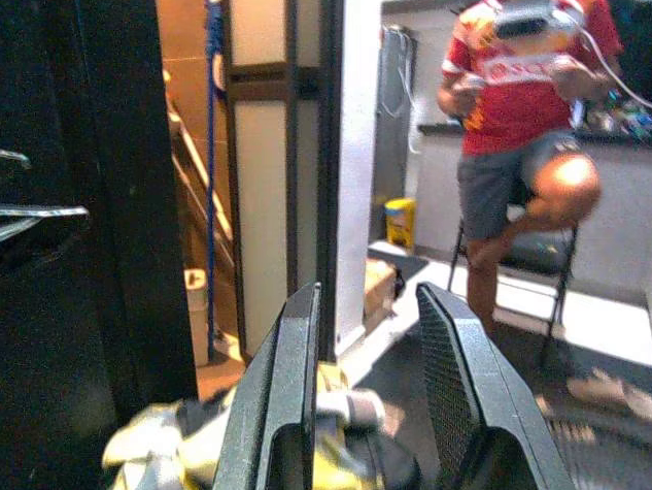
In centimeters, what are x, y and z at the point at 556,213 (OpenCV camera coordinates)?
(60.1, -8.3, 109.0)

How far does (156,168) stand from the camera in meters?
0.522

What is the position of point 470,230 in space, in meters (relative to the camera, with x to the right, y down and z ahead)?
(0.484, -0.048, 1.411)

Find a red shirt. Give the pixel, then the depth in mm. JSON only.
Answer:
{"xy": [527, 69], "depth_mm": 1231}

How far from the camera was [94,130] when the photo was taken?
1.484 ft

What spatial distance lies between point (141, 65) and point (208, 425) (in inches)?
16.09

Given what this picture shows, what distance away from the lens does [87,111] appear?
1.452 feet

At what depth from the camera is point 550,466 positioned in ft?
0.208

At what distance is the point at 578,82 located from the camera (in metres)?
1.081

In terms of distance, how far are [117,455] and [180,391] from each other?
0.504ft

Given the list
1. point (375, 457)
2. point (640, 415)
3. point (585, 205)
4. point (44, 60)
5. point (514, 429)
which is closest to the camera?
point (514, 429)

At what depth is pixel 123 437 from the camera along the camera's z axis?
48.5 cm

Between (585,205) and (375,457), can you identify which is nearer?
(375,457)

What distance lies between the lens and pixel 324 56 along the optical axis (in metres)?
1.108

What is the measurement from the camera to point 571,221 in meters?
1.072

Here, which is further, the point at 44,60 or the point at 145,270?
the point at 145,270

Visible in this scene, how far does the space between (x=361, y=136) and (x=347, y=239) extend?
1.064 feet

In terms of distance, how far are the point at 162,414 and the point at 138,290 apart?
154 millimetres
